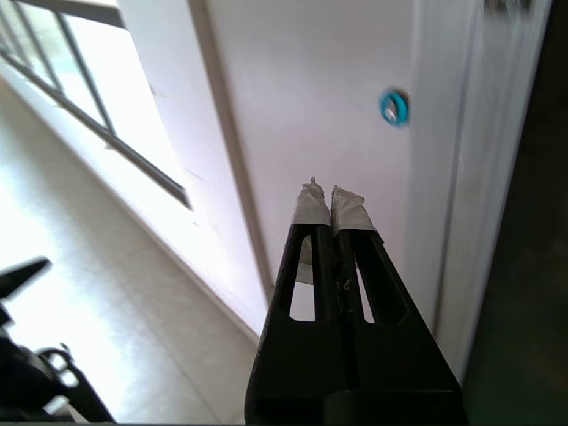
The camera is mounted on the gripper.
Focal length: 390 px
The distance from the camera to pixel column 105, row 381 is 169.4 cm.
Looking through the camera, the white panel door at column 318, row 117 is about 66.0 cm away.
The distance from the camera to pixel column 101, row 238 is 236.9 cm.
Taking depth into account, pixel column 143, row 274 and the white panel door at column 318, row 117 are 173.1 cm apart.
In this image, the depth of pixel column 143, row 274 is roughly 211.3 cm.
